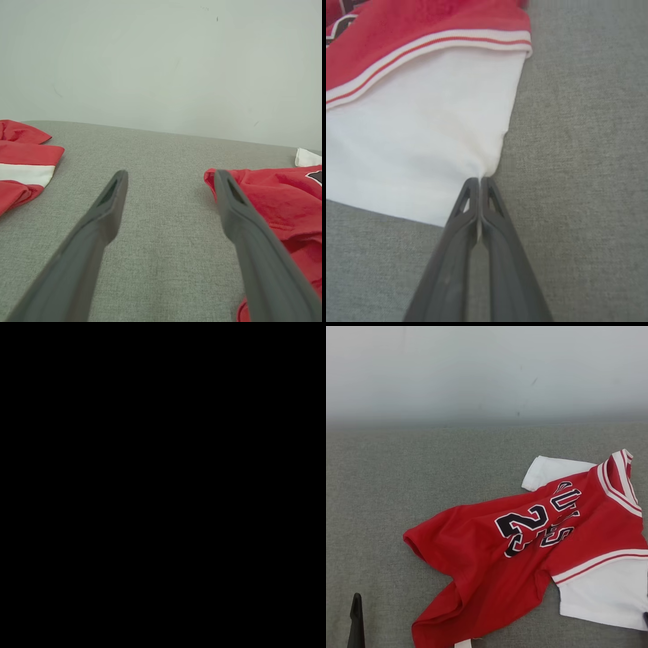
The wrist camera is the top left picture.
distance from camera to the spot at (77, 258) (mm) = 66
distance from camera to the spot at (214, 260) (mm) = 196
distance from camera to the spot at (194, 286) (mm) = 176
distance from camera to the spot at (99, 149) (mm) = 332
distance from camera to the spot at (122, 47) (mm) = 512
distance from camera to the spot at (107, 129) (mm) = 413
